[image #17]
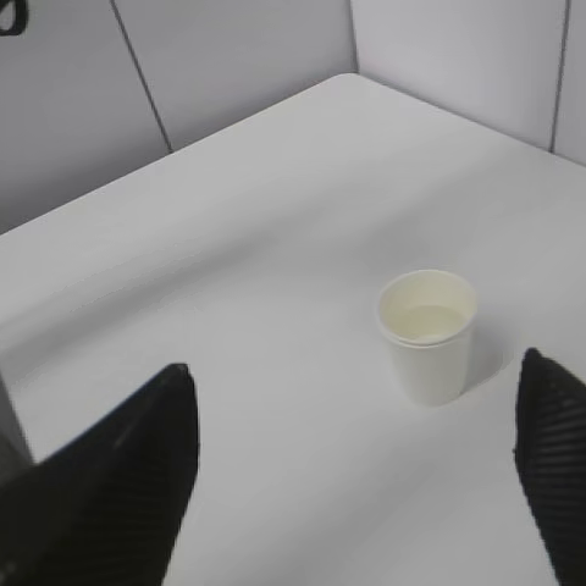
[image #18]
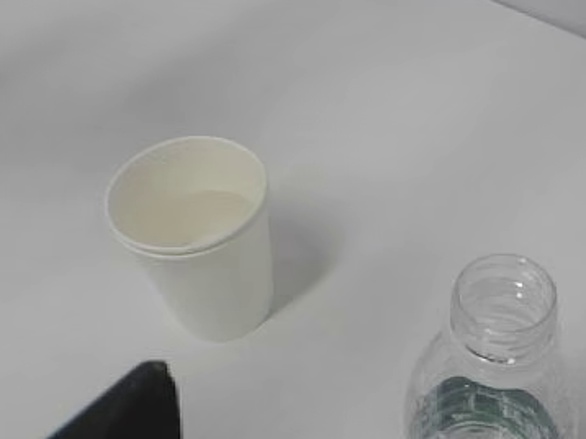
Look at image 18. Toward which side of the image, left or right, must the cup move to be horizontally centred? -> Right.
